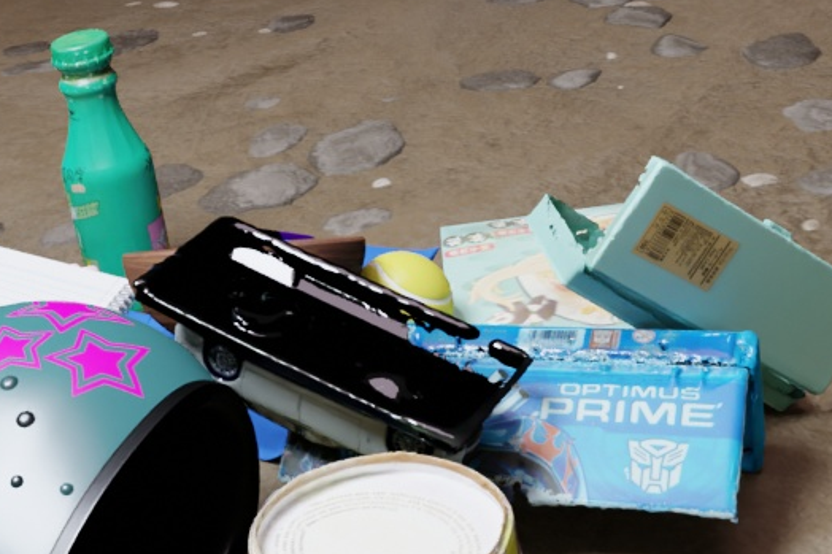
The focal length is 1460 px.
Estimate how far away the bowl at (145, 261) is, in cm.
88.3
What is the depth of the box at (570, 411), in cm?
78.6
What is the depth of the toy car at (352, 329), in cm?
75.5
